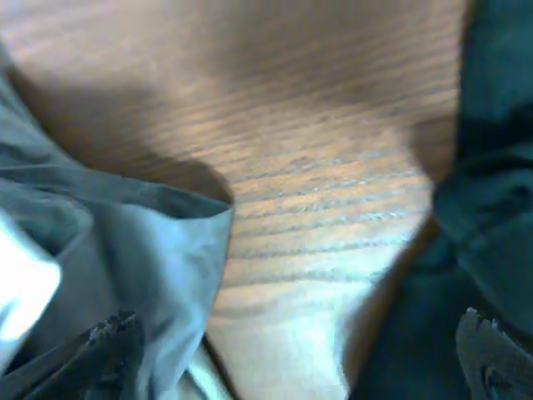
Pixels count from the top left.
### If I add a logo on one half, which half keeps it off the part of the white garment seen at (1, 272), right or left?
right

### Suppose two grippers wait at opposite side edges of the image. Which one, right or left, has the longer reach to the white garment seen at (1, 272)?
right

